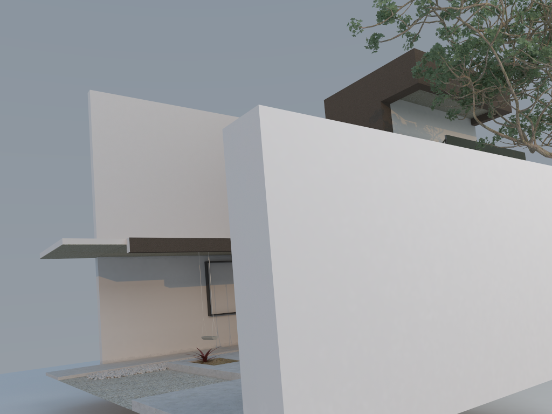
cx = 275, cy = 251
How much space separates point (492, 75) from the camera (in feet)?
25.9

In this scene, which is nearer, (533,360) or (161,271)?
(533,360)

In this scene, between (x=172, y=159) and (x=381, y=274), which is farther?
(x=172, y=159)

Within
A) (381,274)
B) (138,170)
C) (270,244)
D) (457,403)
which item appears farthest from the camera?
(138,170)

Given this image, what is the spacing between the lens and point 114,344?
9.83m

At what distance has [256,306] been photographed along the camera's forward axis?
10.5 ft

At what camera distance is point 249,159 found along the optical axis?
3241 millimetres

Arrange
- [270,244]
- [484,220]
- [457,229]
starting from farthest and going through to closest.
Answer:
[484,220], [457,229], [270,244]

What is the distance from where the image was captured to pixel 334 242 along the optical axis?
339 centimetres

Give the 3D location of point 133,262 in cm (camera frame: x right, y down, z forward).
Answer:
(-307, 22, 1029)

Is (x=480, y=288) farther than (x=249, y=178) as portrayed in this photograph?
Yes

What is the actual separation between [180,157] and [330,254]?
28.4 feet

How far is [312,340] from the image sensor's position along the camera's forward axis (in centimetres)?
316

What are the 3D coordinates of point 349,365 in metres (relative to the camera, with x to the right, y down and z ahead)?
(0.51, 0.79, 3.32)

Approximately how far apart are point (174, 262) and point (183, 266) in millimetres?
237

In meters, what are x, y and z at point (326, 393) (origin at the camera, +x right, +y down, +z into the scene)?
(0.34, 0.95, 3.17)

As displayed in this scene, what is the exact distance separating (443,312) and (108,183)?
8176 millimetres

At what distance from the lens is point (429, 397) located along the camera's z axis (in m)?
3.79

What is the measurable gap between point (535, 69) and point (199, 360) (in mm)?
7375

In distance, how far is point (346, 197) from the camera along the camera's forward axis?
3.53 meters

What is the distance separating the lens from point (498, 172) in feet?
16.0

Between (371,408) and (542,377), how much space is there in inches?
99.1

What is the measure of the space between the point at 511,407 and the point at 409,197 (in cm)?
409
